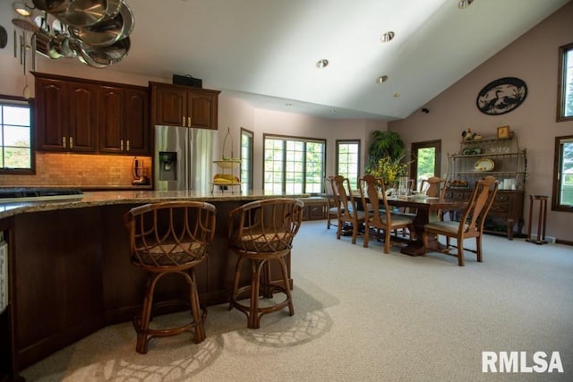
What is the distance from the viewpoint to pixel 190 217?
2148 millimetres

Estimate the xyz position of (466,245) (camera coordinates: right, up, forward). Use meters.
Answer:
(2.78, -0.85, 4.40)

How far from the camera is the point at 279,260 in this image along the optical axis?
2.01 metres

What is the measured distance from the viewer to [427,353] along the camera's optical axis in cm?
169

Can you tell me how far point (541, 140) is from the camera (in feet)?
16.4

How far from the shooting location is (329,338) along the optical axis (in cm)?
183

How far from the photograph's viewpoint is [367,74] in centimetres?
538

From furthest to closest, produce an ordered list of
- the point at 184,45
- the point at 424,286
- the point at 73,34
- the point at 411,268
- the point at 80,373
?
1. the point at 184,45
2. the point at 411,268
3. the point at 424,286
4. the point at 73,34
5. the point at 80,373

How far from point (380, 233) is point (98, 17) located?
469 centimetres

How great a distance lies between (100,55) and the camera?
215 cm

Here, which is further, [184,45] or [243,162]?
[243,162]

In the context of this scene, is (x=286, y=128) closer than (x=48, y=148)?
No

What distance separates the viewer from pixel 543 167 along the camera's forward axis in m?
4.98

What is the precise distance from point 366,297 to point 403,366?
91 centimetres

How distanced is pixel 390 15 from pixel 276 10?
1.75m

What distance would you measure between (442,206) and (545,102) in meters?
3.43

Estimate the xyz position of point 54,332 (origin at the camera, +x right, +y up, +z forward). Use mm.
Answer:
(-1339, -815, 1637)

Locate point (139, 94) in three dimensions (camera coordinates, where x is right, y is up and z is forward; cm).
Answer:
(-213, 140, 411)

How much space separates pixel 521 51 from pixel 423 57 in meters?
1.81

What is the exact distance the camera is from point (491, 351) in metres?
1.72

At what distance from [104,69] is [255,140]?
3098 mm

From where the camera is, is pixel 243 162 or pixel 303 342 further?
pixel 243 162

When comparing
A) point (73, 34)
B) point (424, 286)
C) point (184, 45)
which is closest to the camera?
point (73, 34)
